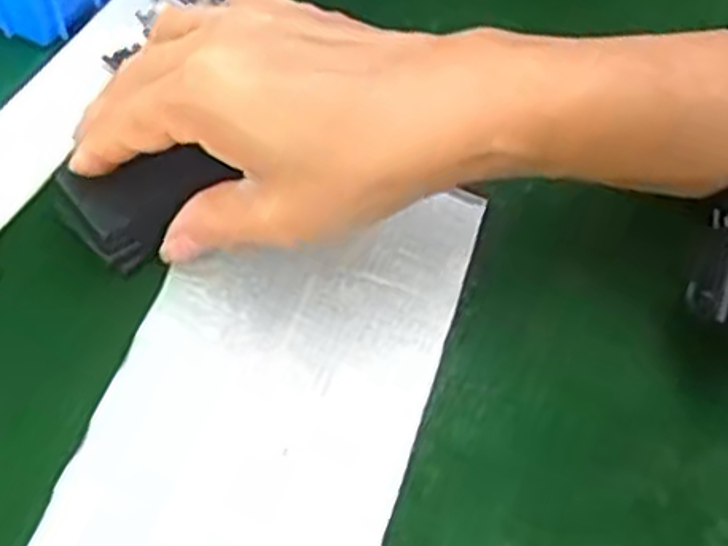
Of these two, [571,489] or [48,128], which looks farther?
[48,128]

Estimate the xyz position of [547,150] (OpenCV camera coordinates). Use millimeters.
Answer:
(54, -36, 293)

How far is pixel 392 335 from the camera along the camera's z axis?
334 millimetres

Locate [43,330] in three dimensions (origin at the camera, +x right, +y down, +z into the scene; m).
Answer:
(-0.107, 0.019, 0.338)

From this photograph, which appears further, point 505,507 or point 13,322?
point 13,322

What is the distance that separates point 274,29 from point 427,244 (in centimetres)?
9.8

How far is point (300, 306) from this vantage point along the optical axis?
343 millimetres

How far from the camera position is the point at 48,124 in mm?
388

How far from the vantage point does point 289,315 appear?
34.0 centimetres

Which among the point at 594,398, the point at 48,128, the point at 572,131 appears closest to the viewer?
the point at 572,131

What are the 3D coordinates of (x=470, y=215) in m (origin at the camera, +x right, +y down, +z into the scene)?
(0.038, -0.021, 0.356)

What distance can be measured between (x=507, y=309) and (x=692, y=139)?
0.083m

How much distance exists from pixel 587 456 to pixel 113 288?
165mm

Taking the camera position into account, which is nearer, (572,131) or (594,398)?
(572,131)

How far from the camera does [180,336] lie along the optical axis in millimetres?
337

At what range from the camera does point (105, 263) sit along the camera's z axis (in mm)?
348

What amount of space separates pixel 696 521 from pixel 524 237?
10.9 centimetres

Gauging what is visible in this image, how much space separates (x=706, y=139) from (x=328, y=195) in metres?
0.114

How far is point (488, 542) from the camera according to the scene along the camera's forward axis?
294 mm

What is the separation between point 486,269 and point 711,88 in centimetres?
9.6

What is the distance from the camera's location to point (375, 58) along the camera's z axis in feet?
0.943

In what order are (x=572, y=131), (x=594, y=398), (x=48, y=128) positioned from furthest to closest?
(x=48, y=128), (x=594, y=398), (x=572, y=131)

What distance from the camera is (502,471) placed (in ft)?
1.016
